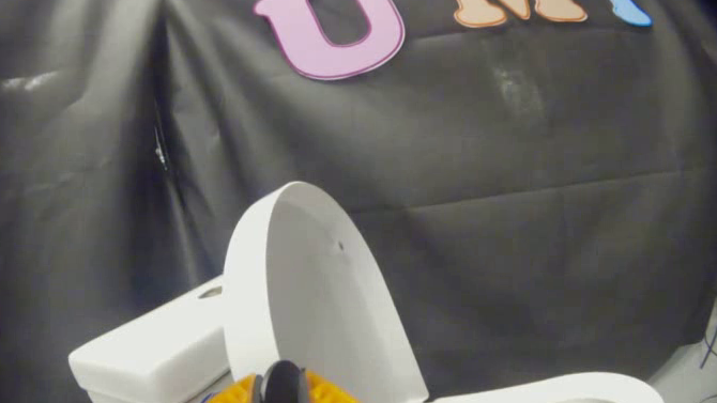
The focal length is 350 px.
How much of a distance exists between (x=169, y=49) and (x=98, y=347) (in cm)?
82.9

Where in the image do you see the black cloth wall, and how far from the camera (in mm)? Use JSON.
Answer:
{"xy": [15, 166], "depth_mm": 355}

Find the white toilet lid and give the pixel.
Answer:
(316, 283)

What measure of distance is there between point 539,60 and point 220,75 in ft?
2.419

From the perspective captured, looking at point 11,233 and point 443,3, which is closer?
point 11,233

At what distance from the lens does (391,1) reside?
66.9cm

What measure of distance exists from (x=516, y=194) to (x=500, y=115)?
182 mm

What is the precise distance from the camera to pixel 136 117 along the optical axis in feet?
1.890

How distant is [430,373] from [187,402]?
28.96 inches

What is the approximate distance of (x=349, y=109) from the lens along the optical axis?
73.8 cm

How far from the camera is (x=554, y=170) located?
653mm

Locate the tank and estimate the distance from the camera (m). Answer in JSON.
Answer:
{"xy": [155, 358], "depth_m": 0.164}

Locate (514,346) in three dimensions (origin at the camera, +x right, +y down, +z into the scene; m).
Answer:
(0.383, 0.363, 0.698)

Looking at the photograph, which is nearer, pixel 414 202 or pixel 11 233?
pixel 11 233

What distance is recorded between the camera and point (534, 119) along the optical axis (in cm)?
65.3

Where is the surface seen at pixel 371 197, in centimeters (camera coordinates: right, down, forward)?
(2.9, -1.1, 74.7)

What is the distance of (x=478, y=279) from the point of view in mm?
709

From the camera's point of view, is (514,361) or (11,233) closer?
(11,233)

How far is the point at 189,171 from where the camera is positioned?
0.706 metres

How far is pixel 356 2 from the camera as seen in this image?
69.2cm
